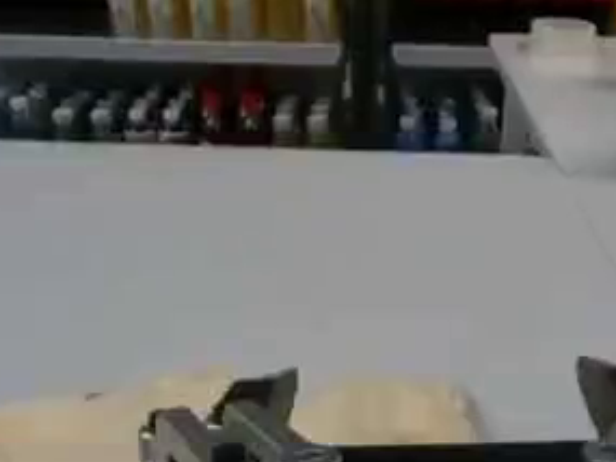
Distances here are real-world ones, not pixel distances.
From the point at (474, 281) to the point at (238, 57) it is 103.2 centimeters.
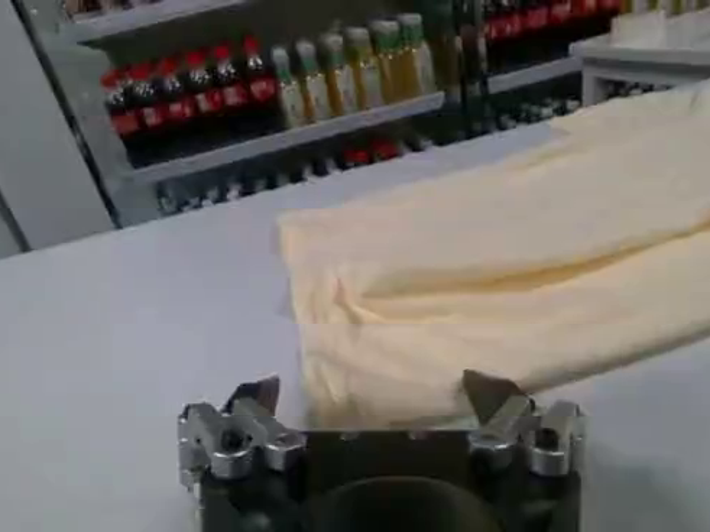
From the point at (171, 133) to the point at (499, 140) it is 97.1 centimeters.
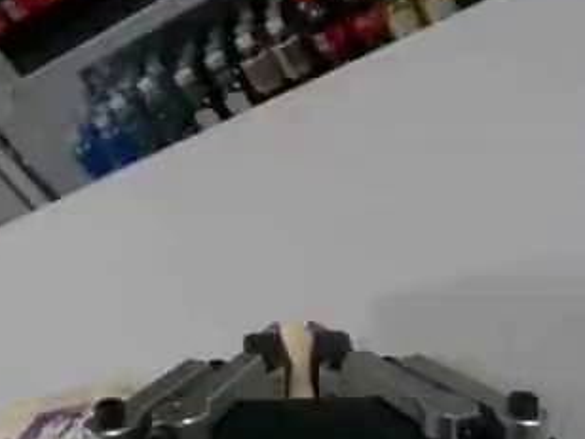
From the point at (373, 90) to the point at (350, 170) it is 7.4 centimeters.
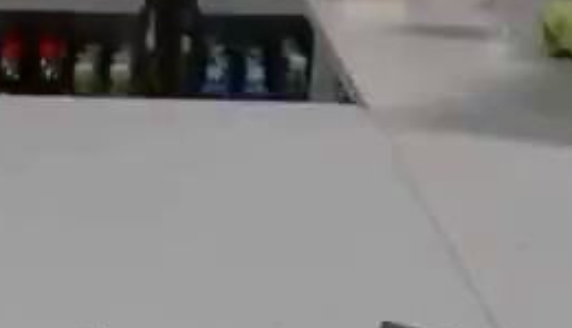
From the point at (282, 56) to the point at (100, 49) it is 37.6 centimeters.
